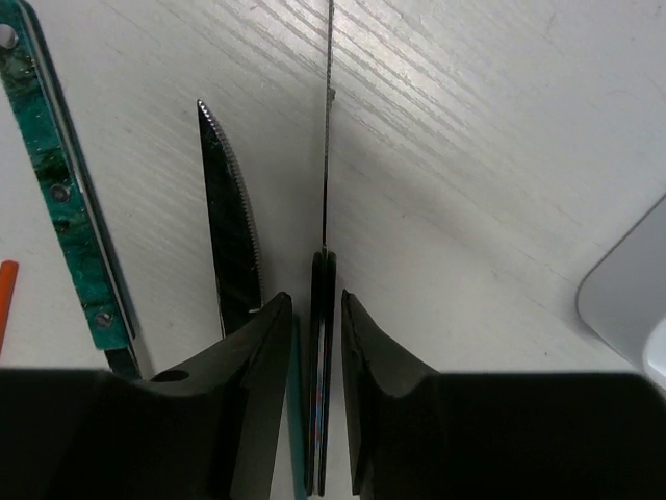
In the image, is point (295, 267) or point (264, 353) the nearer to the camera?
point (264, 353)

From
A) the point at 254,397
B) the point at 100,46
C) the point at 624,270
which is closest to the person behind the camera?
the point at 254,397

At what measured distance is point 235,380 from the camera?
7.2 centimetres

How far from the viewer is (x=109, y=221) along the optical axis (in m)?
0.14

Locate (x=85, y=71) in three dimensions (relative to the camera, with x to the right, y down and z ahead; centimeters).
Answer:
(-7.8, -5.8, 12.7)

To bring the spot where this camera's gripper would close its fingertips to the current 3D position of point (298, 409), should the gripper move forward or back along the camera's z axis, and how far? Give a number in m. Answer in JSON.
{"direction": "forward", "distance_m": 0.027}

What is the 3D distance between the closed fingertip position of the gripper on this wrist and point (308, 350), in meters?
0.03

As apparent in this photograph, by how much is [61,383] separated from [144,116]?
0.12 metres

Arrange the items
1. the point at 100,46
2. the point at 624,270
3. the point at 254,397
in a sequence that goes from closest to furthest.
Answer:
the point at 254,397, the point at 100,46, the point at 624,270

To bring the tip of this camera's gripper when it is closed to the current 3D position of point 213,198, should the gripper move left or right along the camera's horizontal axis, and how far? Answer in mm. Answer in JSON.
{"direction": "left", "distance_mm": 35}

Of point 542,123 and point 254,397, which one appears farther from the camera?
point 542,123

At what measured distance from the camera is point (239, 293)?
0.15 meters

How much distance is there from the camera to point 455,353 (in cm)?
17.1

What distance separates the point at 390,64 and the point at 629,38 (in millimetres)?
77

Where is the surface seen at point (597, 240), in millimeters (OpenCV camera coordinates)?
(101, -6, 155)

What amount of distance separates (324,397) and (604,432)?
15.3 cm

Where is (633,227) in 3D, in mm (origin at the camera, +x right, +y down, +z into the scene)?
(114, -11, 154)

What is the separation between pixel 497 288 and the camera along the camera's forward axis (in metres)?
0.16

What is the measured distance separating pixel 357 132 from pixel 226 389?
100 mm

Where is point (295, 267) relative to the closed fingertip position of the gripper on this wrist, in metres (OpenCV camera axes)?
(-0.008, -0.012, 0.005)

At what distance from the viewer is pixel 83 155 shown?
13.6cm

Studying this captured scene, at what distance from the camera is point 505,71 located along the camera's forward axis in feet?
0.43

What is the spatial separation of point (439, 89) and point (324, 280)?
0.08 m

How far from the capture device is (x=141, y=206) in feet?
0.47

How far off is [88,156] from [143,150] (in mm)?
19

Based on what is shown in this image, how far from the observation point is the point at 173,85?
0.13 meters
